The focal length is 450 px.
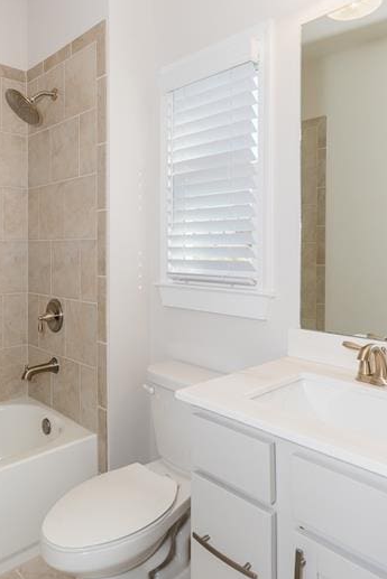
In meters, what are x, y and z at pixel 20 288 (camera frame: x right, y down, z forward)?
(-0.97, -0.01, 2.54)

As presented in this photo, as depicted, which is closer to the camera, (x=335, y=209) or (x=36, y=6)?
(x=335, y=209)

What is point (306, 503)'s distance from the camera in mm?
987

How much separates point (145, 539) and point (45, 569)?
0.75 m

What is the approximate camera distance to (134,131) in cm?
196

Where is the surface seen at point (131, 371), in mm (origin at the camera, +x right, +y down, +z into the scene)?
(-277, 361, 2070)

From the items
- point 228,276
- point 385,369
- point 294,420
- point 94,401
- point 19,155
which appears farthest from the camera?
point 19,155

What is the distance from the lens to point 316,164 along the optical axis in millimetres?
1445

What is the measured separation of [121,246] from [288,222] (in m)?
0.78

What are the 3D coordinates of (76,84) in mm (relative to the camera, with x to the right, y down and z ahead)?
(-549, -966, 2045)

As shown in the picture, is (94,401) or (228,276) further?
(94,401)

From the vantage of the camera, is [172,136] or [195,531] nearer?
[195,531]

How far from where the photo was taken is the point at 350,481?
901mm

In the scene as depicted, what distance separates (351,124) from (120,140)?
3.24 ft

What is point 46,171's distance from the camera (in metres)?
2.33

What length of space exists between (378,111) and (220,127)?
0.60 metres

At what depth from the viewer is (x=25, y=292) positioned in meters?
2.56

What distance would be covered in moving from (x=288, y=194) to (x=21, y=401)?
184 cm

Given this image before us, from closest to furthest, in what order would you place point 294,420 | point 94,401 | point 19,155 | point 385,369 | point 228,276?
point 294,420
point 385,369
point 228,276
point 94,401
point 19,155

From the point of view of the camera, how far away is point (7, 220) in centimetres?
245

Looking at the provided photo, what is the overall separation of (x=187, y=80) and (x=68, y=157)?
713 mm

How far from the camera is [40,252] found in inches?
95.0

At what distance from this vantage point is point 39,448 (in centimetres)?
199
